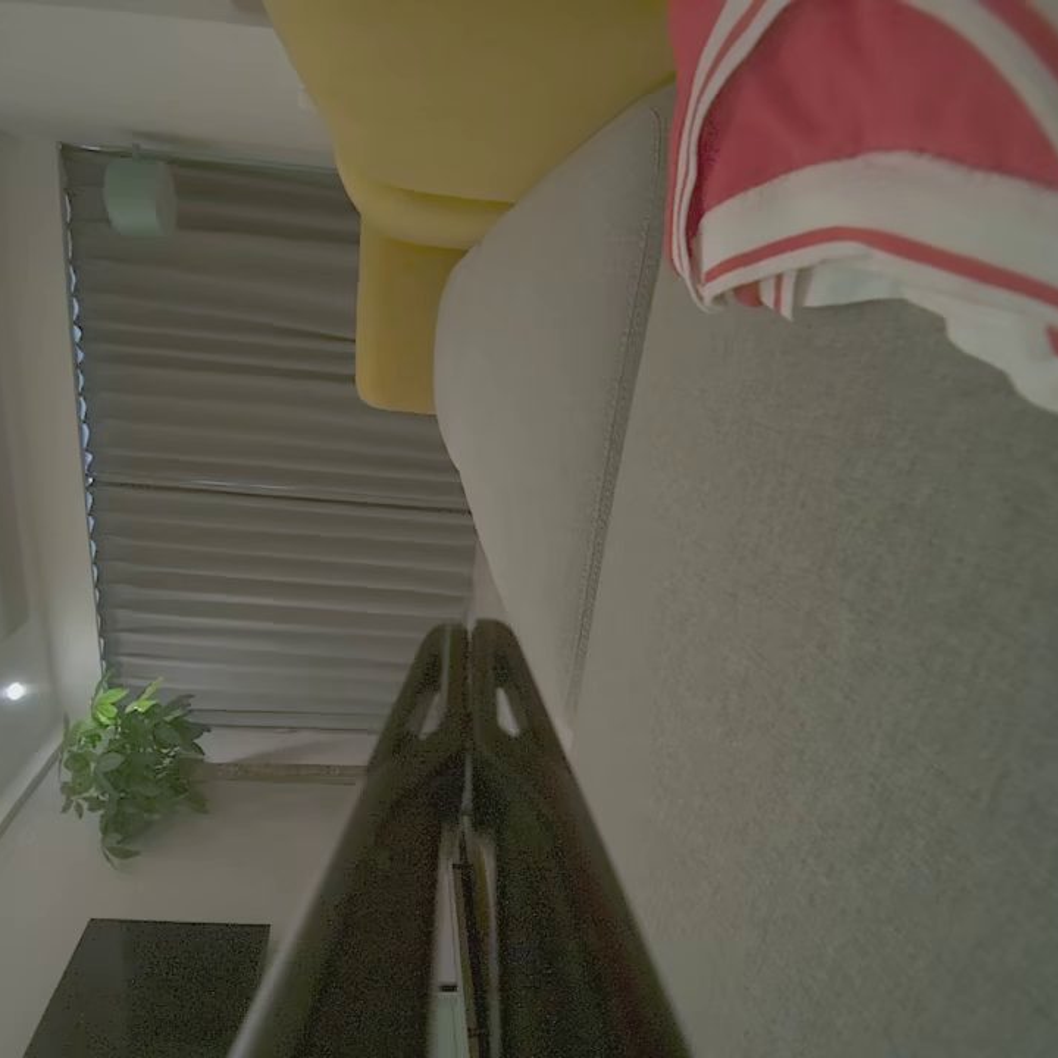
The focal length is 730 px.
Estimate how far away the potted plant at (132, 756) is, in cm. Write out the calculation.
Actual size ≈ 73.5 cm
Opposite edges: (129, 858), (135, 696)
Size in the image = √((135 - 129)² + (858 - 696)²) = 162 px
Depth = focal length × actual size / size in the image = 730 × 73.5 / 162 = 331.2 cm
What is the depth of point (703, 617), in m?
0.269
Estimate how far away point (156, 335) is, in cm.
339.7
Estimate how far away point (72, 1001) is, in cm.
249.8
